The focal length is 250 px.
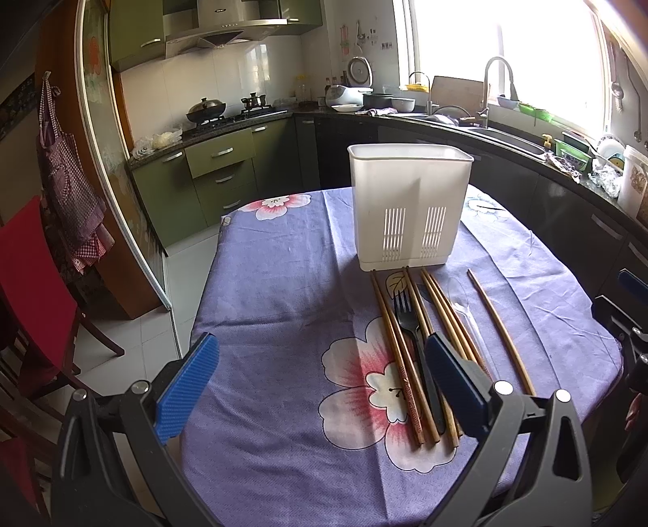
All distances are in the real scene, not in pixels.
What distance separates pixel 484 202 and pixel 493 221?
8.4 cm

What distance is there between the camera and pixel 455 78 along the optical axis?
1016 mm

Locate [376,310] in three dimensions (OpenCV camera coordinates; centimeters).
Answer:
(6.3, 5.2, 28.2)

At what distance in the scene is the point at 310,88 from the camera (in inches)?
78.31

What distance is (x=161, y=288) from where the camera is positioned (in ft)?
3.884

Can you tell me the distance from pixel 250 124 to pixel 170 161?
2.020 feet

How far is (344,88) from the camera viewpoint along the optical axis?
4.361 feet

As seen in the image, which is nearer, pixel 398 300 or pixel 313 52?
pixel 398 300

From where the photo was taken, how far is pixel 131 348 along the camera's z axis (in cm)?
105.2

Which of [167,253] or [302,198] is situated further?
[167,253]

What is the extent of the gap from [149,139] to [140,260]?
3.371ft

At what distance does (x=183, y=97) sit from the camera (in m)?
1.499

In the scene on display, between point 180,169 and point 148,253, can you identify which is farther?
point 180,169

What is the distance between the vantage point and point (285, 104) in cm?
198.7

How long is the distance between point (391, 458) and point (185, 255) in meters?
1.880

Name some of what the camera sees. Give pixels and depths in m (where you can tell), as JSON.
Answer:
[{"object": "clear plastic spoon", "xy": [462, 304]}, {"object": "white slotted utensil holder", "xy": [407, 206], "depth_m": 0.263}, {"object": "black fork", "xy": [409, 324], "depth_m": 0.257}, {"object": "red chair", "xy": [36, 283]}, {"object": "purple floral tablecloth", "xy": [275, 307], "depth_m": 0.298}]

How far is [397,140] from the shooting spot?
1.020 m

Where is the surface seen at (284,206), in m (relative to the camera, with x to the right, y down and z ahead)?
(-0.077, -0.126, 0.510)
